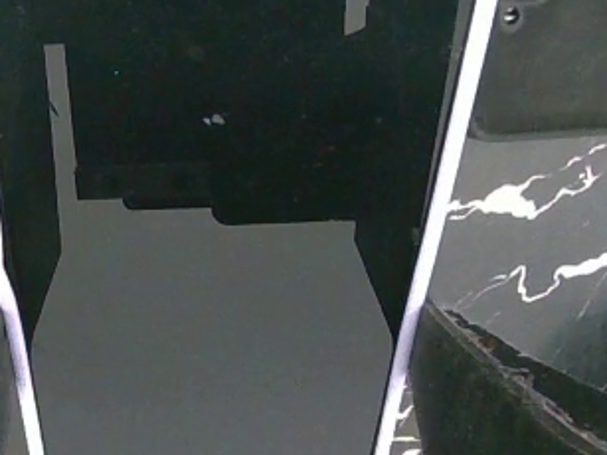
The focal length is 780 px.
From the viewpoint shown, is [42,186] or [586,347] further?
[586,347]

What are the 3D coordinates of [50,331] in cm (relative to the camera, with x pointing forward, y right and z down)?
(13.4, -4.5, 1.8)

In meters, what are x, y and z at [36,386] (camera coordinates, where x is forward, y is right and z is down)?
(0.142, -0.050, 0.030)

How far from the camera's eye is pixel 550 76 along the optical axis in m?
0.30

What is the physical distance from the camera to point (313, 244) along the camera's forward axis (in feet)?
0.43

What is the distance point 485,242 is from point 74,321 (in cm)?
20.9

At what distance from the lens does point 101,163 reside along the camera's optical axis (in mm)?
115

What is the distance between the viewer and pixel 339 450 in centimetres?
16.2

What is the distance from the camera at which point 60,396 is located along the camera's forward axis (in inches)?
5.68

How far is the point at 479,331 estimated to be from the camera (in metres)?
0.13

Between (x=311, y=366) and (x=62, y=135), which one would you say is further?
(x=311, y=366)

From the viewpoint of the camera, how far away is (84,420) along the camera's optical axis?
0.15m

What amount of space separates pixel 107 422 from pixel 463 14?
10.0 cm

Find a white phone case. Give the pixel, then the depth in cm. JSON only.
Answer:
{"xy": [216, 202], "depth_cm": 12.3}

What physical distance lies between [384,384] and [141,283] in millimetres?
52

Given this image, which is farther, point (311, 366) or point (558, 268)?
point (558, 268)

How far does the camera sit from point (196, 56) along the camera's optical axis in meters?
0.11
